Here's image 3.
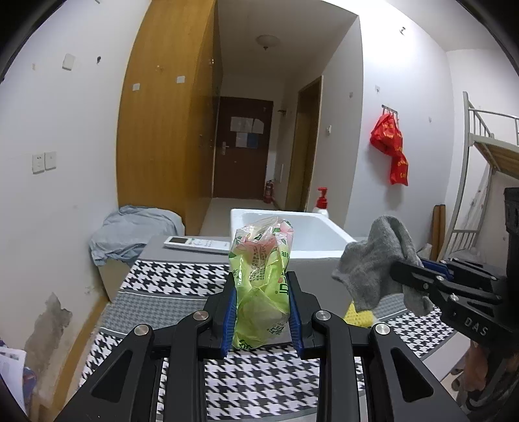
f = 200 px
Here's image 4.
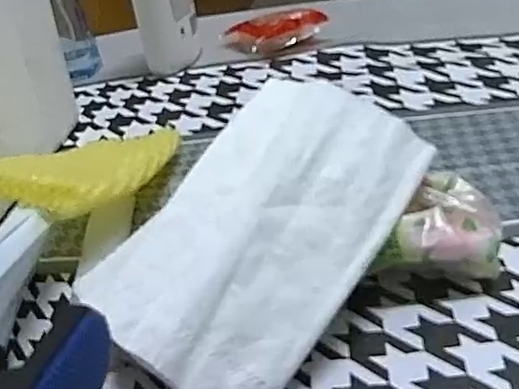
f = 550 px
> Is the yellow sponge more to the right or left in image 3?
right
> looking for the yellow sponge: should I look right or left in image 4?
left
